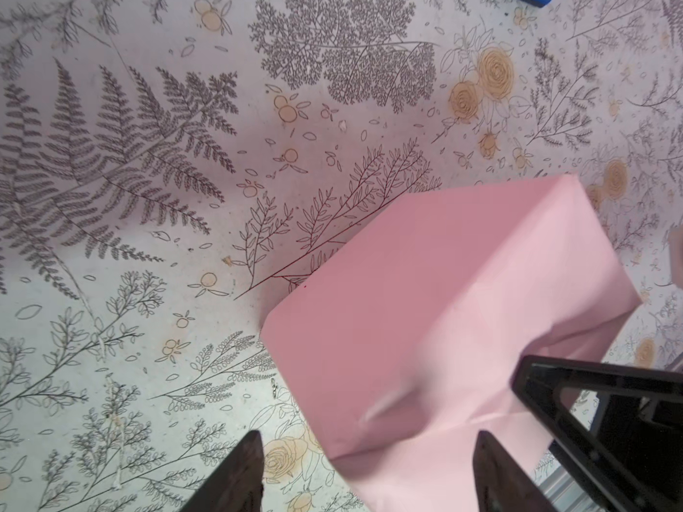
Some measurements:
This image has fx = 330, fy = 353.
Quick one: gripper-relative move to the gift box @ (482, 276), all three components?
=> right: 3.8 cm, up: 3.5 cm, forward: 3.3 cm
